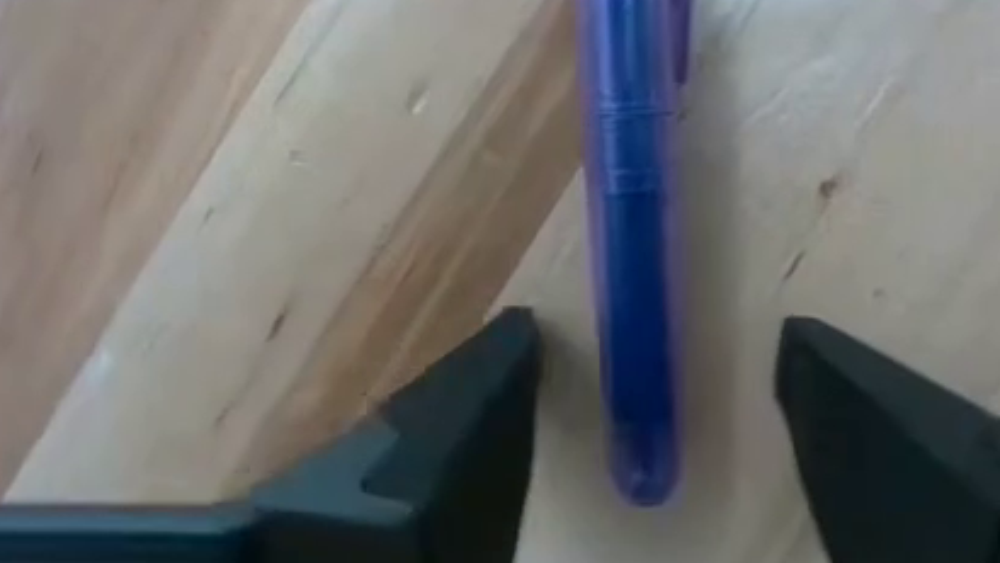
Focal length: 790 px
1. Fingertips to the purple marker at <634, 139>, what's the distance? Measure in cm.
approximately 4.1 centimeters
